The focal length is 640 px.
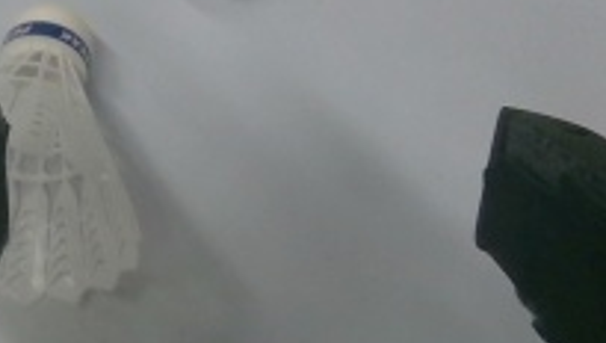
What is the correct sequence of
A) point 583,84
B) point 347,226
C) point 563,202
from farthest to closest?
point 583,84 > point 347,226 > point 563,202

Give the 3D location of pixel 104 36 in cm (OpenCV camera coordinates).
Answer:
(-6.3, -4.3, 19.6)

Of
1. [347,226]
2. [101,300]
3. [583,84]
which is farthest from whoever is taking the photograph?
[583,84]

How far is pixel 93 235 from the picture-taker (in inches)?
6.29

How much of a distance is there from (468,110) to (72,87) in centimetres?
12.4

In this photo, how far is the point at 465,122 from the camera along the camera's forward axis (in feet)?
0.698

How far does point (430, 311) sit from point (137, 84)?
0.346ft

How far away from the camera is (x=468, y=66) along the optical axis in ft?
0.728

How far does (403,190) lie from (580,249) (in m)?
0.117

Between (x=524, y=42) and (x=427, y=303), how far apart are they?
0.326 feet

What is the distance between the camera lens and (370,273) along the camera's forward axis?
0.612 feet

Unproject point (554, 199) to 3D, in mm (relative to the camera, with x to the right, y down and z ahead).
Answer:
(30, 3, 86)

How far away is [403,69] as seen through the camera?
0.708 feet

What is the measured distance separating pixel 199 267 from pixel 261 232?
2.0 cm

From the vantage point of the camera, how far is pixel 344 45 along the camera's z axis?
0.215 meters

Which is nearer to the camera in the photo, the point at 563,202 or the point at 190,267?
the point at 563,202

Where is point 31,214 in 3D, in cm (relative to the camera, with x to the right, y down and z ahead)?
(-6.8, 1.1, 15.4)

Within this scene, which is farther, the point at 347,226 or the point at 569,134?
the point at 347,226

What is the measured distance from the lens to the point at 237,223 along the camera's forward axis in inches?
7.21

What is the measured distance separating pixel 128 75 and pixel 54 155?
4.9 centimetres

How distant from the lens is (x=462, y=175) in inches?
8.09

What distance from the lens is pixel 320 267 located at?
18.4 centimetres

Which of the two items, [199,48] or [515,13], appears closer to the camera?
[199,48]
